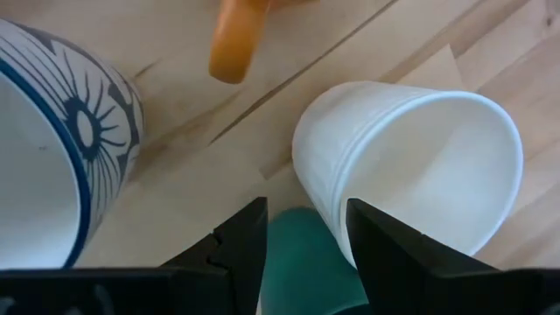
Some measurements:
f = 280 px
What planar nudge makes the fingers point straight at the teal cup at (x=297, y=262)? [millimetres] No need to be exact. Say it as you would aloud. two millimetres to the left and fifty-one millimetres down
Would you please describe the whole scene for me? Several items rest on a light wooden surface, including a plain white cup, a white cup with a dark blue pattern, and a teal object. Part of an orange object shows at the top. The dark fingers of a gripper reach in from the bottom edge, close to the plain white cup.
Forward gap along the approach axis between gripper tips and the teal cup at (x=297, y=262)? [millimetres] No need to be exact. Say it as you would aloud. thirty-one millimetres
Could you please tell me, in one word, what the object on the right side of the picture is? Cup
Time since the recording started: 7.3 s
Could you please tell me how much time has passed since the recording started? 7.3 seconds
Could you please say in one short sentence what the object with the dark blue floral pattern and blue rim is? It is a white cup decorated with a blue pattern.
